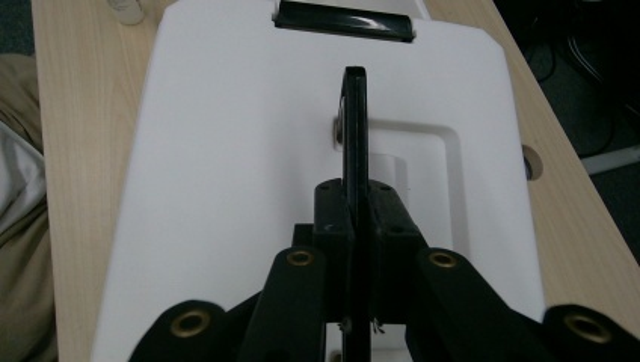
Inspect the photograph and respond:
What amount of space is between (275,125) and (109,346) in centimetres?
8.8

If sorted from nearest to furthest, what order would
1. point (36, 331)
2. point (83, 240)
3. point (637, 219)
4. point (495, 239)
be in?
point (495, 239) < point (83, 240) < point (36, 331) < point (637, 219)

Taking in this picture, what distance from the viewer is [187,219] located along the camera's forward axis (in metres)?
0.106

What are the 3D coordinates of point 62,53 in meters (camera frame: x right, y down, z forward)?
(-0.270, -0.134, 0.342)

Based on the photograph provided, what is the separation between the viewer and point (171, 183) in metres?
0.110

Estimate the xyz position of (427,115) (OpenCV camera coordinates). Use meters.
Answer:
(0.049, -0.029, 0.147)

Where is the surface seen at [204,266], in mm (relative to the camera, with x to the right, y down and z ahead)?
(-36, 27, 102)

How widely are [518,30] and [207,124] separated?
5.571 feet

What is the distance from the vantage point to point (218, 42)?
140 mm

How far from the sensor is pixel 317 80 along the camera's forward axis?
14.2 centimetres

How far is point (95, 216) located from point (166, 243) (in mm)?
252

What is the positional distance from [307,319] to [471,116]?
132mm

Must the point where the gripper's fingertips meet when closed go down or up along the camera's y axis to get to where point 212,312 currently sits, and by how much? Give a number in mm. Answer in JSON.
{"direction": "down", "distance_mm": 16}

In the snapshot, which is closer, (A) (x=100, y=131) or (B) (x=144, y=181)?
(B) (x=144, y=181)

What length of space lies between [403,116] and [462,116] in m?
0.029

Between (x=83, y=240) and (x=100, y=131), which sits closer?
(x=83, y=240)

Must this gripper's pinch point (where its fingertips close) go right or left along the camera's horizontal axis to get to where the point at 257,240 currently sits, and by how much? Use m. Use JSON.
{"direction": "left", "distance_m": 0.030}

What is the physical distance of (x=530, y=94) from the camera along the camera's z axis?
1.506 feet

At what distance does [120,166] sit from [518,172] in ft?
1.081

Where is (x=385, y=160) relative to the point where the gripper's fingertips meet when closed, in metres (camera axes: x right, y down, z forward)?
(0.019, -0.015, 0.028)

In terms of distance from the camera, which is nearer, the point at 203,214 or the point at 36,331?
the point at 203,214

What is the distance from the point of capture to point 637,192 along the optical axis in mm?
1346

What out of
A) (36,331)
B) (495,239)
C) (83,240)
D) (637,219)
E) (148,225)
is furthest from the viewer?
(637,219)

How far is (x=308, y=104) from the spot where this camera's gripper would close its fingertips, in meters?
0.047

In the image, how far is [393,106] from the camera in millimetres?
145

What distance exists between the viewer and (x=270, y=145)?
12.6cm

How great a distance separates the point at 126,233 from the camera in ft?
0.327
